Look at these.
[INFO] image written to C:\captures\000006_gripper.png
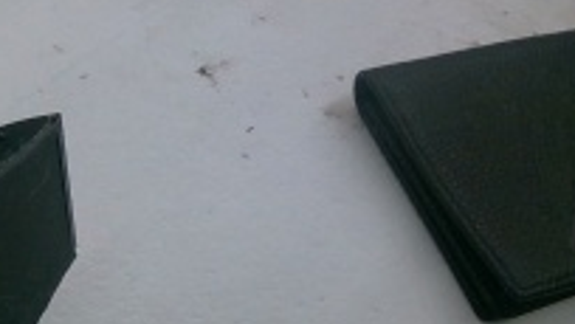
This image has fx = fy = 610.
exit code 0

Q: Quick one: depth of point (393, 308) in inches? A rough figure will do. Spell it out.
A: Seven inches
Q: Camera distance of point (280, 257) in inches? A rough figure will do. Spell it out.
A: Seven inches
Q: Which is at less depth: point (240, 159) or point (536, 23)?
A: Point (240, 159)
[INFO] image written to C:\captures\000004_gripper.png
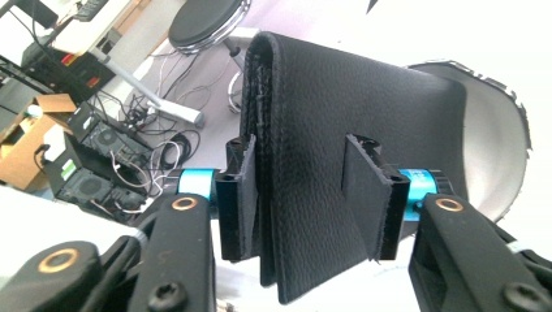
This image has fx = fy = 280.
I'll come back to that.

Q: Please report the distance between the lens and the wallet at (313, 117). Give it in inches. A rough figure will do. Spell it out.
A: Five inches
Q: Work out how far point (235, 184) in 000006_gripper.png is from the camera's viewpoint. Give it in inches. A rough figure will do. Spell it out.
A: Eight inches
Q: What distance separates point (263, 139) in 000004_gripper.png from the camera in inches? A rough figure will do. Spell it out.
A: Four inches
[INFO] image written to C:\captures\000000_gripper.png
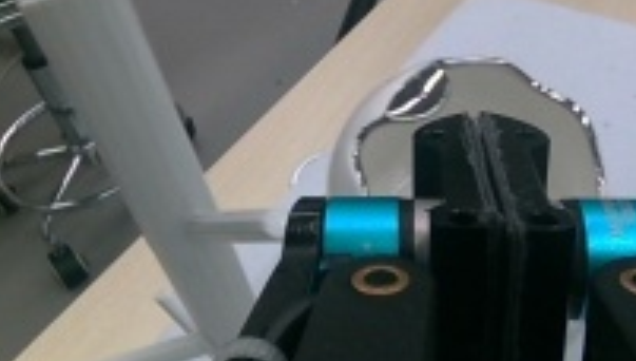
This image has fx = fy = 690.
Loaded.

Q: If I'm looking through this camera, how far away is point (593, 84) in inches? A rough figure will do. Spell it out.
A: Eighteen inches
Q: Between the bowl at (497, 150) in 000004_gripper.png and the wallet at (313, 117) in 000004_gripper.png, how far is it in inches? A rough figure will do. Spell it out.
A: Six inches
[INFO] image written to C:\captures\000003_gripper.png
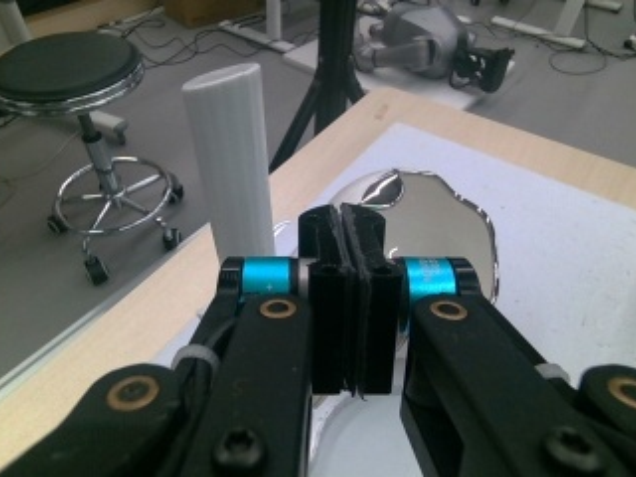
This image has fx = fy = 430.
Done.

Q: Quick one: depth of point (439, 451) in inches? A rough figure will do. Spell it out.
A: Three inches
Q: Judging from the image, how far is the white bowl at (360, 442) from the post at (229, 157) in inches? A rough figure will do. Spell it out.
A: Ten inches
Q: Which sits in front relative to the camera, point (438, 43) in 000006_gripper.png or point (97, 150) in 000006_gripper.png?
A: Point (97, 150) in 000006_gripper.png
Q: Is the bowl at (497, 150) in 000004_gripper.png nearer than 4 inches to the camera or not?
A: No
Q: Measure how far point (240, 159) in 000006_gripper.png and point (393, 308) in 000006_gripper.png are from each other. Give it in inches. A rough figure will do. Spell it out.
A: Three inches
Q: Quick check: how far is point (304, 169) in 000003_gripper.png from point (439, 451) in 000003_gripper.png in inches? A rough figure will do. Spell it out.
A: Eighteen inches
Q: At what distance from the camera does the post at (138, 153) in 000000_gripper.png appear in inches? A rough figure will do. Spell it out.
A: Seven inches
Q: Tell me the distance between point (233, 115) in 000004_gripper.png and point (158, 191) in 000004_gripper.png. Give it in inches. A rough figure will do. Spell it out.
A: Twenty-one inches
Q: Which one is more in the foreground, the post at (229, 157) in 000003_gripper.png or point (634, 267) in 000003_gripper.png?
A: The post at (229, 157) in 000003_gripper.png
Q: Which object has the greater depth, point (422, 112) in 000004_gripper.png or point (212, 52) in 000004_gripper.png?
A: Point (212, 52) in 000004_gripper.png
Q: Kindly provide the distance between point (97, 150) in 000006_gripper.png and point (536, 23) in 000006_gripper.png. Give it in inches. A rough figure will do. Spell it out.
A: Eight inches
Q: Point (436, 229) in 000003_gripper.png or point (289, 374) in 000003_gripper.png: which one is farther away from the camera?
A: Point (436, 229) in 000003_gripper.png
